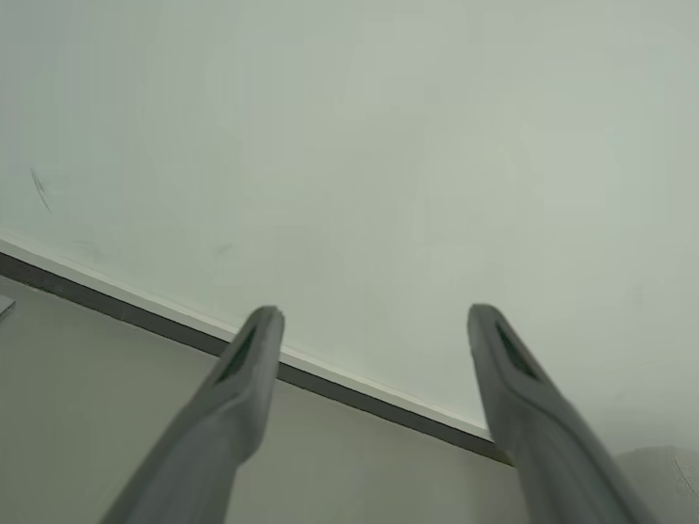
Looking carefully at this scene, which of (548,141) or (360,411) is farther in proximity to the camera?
(360,411)

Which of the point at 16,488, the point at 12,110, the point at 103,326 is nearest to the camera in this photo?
the point at 16,488

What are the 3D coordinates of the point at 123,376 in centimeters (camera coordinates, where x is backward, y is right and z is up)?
(-67.0, -33.2, -17.0)

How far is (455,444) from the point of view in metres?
0.868

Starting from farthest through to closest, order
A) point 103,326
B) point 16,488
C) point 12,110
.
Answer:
1. point 103,326
2. point 12,110
3. point 16,488

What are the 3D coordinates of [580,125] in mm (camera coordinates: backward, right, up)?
(-595, 304, 179)

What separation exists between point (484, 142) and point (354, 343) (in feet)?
1.247

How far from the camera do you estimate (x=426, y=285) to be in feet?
2.350

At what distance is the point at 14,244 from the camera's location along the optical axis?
686mm

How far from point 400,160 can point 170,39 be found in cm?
31.9

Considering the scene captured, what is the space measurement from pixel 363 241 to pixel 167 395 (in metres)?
0.373

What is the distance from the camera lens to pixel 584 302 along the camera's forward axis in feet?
2.368

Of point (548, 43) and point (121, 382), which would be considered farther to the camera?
point (121, 382)

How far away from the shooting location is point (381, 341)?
2.521 ft

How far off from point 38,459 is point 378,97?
0.602 m

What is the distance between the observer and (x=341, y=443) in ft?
2.482

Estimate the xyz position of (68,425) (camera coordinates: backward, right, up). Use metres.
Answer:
(-0.575, -0.359, -0.209)

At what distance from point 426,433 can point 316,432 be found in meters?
0.234

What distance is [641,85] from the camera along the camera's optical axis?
569mm

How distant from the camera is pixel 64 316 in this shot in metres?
0.704

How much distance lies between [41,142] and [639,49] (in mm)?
779

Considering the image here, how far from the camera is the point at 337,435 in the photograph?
769 millimetres

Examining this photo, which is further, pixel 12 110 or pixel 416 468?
pixel 416 468
